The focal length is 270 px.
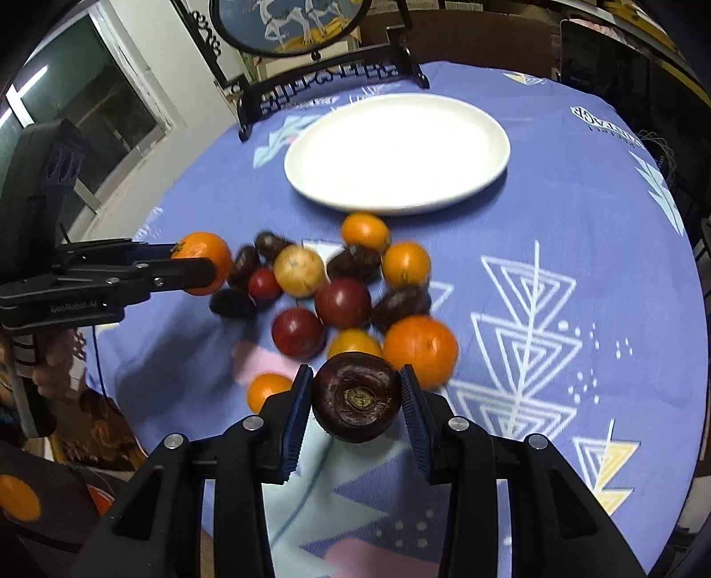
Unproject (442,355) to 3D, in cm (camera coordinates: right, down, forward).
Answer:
(4.8, 2.9, 14.7)

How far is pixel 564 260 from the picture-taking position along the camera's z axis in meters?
0.18

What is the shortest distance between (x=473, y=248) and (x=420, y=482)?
181 mm

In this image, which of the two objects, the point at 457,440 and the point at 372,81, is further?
the point at 372,81

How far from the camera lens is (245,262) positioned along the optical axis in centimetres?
22.9

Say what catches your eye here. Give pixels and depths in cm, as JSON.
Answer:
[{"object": "dark brown round fruit", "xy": [356, 396], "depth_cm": 10.9}]

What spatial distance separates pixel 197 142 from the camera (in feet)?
3.52

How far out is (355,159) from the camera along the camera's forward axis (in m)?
0.29

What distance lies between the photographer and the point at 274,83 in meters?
0.41

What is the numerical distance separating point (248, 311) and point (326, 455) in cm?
13.1

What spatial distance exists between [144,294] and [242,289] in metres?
0.12

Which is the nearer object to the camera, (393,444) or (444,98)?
(393,444)

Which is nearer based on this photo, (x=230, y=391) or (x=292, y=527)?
(x=292, y=527)

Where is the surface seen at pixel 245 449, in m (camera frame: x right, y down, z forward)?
(-0.030, 0.040, 0.062)

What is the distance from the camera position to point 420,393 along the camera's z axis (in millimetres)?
93

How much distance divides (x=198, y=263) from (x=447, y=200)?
18.4 cm

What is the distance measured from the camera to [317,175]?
0.953 ft

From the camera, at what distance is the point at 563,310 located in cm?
16.5
